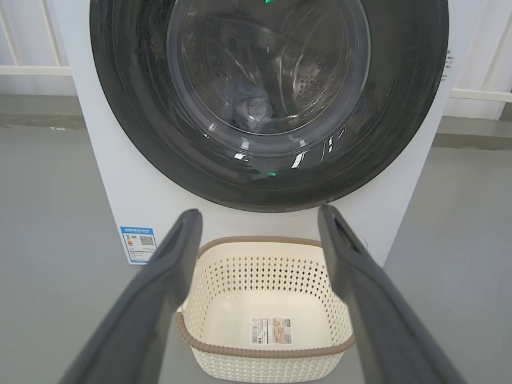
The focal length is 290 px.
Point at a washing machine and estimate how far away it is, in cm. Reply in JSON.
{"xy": [262, 63], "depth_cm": 42.9}
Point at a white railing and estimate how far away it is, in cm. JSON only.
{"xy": [16, 69], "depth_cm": 106.8}
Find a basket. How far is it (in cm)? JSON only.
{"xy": [262, 317], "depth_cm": 54.2}
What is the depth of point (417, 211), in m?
0.858
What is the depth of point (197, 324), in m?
0.485
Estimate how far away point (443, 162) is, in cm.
113.8
